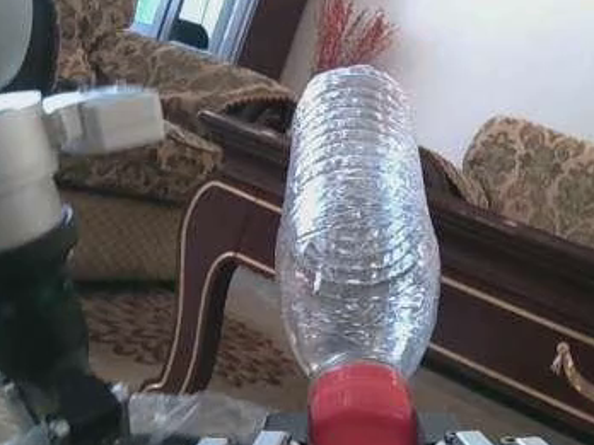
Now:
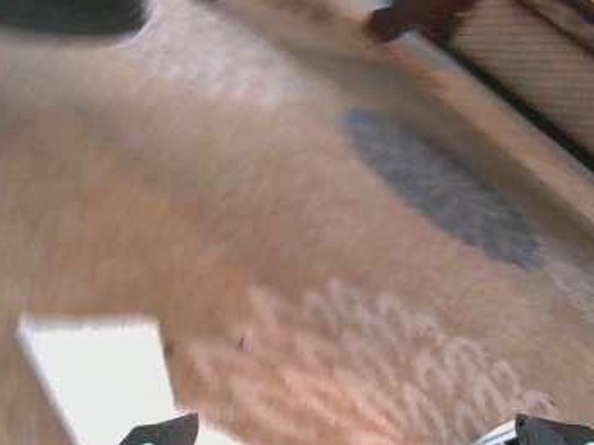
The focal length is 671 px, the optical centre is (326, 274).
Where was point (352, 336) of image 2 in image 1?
out of view
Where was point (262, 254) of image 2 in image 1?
out of view
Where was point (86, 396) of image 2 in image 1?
out of view
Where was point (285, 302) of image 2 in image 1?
out of view
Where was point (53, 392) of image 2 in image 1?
out of view
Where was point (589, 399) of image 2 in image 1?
out of view
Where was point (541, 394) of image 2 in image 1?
out of view
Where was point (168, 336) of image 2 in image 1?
out of view
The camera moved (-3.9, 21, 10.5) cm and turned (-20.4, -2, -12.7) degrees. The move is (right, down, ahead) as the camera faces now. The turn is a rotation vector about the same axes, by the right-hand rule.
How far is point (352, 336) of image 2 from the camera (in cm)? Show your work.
Same point in image 1: out of view, so can't triangulate
Depth by eye ~ 53.6 cm
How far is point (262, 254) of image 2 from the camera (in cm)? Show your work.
Same point in image 1: out of view, so can't triangulate
Depth by eye ~ 55.3 cm
